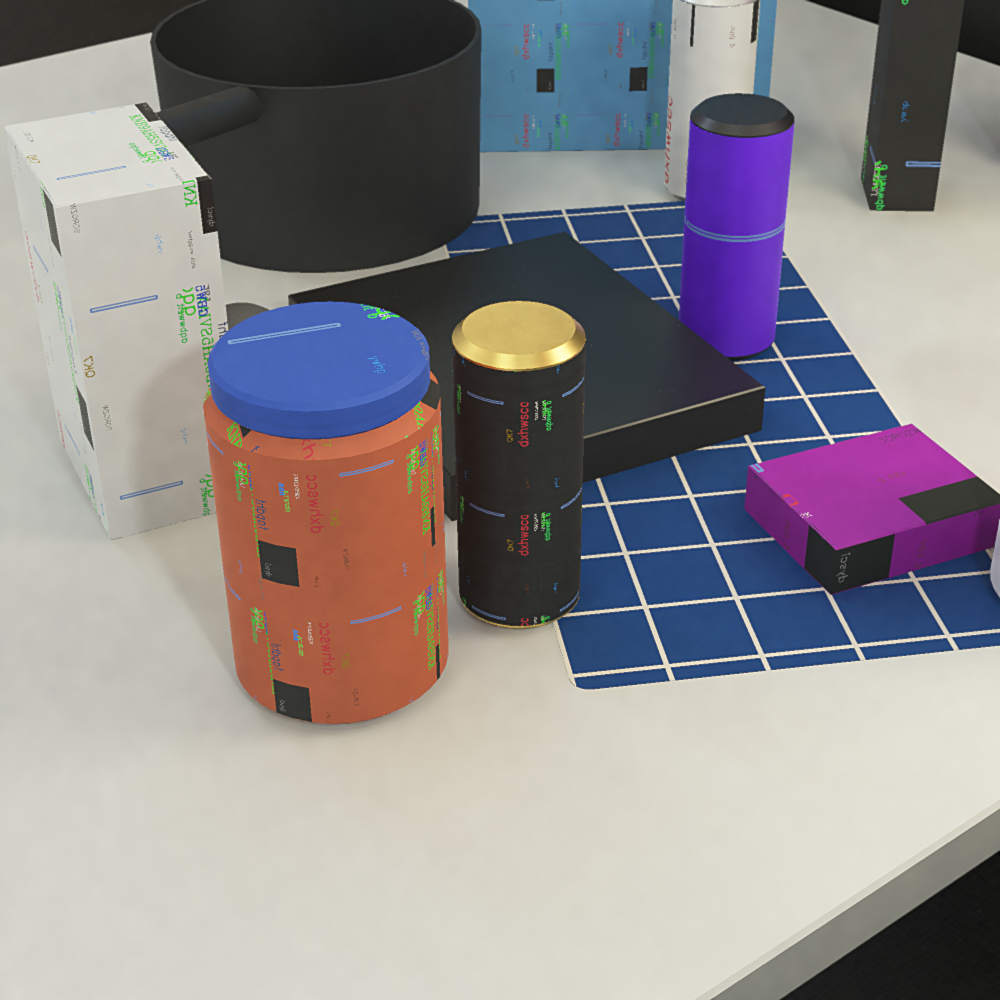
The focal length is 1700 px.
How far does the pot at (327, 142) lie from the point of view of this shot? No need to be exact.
The pot at (327, 142) sits 97cm from the camera.

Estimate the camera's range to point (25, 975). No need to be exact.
Point (25, 975) has a depth from the camera of 57cm.

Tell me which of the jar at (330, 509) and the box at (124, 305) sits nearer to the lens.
In the comparison between the jar at (330, 509) and the box at (124, 305), the closer to the camera is the jar.

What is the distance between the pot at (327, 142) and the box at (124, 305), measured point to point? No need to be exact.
In the real scene, the pot at (327, 142) and the box at (124, 305) are separated by 27cm, point to point.

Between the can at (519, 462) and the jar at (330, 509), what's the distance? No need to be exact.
Taking depth into account, the can at (519, 462) and the jar at (330, 509) are 9cm apart.

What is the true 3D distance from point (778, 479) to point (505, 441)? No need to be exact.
The distance separating point (778, 479) and point (505, 441) is roughly 16cm.

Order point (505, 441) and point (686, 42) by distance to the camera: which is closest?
Comparing point (505, 441) and point (686, 42), the smaller distance from the camera belongs to point (505, 441).

